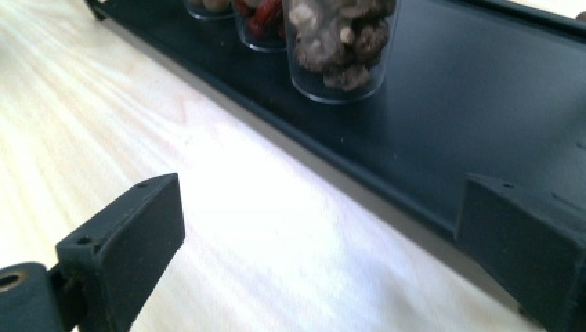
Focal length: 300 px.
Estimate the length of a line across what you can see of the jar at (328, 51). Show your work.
Actual span ≈ 5.8 cm
Opposite edges: (288, 51), (389, 51)
Apparent span = 389 − 288 = 101 px
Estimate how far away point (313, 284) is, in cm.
13.8
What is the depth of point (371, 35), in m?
0.156
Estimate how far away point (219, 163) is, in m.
0.180
